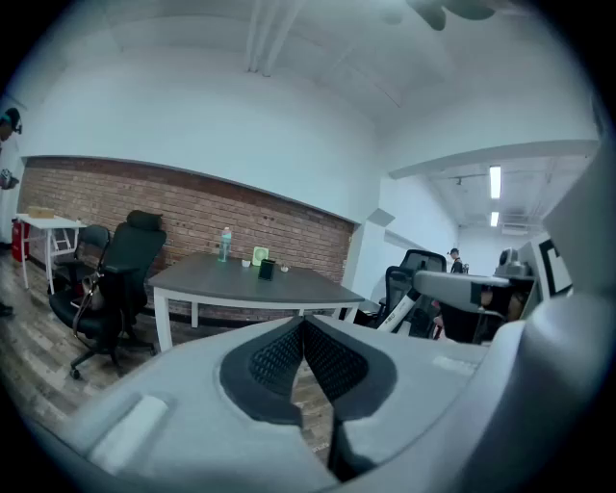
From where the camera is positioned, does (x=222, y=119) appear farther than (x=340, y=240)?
No

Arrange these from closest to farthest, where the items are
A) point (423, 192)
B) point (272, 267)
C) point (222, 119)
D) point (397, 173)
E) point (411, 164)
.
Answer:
point (272, 267) < point (222, 119) < point (411, 164) < point (397, 173) < point (423, 192)

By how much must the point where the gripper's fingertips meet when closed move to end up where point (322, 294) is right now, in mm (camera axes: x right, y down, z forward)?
(88, 257, 774)

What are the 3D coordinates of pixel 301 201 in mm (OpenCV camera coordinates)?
(-59, -432, 1416)

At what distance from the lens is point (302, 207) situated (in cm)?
156.9

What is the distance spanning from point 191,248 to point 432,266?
1963 mm

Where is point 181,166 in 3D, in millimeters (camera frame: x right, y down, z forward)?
(-1075, -673, 915)

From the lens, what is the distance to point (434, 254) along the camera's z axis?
812mm

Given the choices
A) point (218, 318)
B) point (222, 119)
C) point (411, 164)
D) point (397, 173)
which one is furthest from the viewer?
point (397, 173)

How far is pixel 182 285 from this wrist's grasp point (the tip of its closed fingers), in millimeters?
699

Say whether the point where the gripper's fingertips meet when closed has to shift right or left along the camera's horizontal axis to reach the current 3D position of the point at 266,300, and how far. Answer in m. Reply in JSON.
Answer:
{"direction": "left", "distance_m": 0.206}

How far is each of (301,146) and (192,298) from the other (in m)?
1.581

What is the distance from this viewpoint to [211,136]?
0.980 m

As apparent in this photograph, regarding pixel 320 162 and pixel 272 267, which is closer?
pixel 272 267

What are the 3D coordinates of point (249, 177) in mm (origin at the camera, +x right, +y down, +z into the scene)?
(-518, -603, 1184)

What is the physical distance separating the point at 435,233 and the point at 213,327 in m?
4.655

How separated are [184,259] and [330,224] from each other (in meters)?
1.497

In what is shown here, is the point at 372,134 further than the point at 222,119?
Yes

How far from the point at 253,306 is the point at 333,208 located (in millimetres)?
1287

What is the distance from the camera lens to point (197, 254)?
1.063 meters

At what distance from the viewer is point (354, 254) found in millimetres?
1793

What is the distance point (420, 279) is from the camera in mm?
134

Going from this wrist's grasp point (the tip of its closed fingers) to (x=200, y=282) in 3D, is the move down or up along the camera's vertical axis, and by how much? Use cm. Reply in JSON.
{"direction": "down", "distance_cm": 13.1}

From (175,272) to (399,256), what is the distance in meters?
2.987

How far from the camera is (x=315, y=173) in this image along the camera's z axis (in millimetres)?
1447

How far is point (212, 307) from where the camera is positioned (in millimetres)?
1264

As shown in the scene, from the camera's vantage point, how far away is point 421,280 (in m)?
0.133
